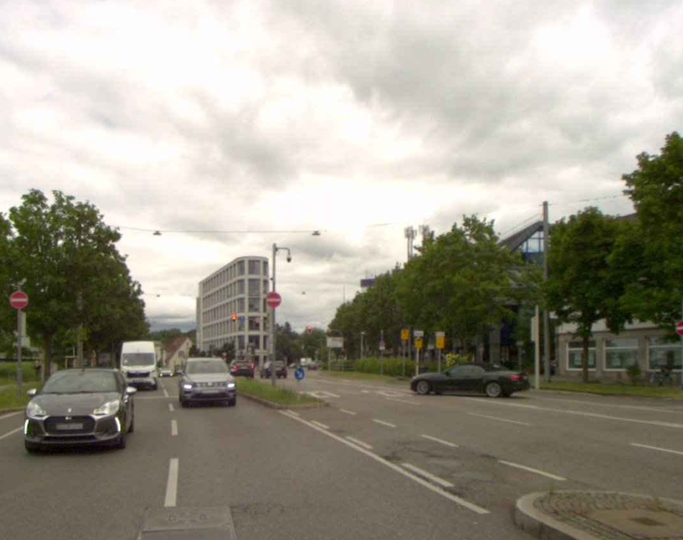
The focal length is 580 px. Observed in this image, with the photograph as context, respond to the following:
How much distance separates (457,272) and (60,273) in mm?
35527

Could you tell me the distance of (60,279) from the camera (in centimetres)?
2703

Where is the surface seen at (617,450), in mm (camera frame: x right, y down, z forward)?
(5175, 3487, 11573)

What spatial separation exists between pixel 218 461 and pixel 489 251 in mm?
44979

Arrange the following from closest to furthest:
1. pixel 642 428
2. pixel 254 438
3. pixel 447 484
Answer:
1. pixel 447 484
2. pixel 254 438
3. pixel 642 428

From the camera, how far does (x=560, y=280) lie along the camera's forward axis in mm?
36126

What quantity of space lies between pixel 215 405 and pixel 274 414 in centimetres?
336

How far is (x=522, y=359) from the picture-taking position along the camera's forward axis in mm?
57556

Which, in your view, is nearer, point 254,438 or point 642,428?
point 254,438

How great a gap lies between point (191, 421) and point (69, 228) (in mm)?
15239

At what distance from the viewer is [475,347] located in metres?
62.4

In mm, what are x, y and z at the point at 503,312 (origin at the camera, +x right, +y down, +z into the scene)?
(12083, 3550, 47176)

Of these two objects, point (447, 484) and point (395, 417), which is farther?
point (395, 417)

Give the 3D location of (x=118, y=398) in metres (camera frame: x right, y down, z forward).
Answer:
(-4.14, 2.33, 10.11)

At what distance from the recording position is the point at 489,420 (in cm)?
1692

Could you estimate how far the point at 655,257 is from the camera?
2700 cm

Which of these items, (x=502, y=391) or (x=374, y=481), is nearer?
(x=374, y=481)

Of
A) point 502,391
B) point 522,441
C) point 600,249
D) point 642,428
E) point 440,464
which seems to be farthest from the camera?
point 600,249

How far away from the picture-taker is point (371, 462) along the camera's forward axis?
31.9 ft

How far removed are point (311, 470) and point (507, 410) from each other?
13.4m

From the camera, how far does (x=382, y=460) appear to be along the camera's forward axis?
32.3ft

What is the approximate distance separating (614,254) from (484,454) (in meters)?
23.9

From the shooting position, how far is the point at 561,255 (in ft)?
114
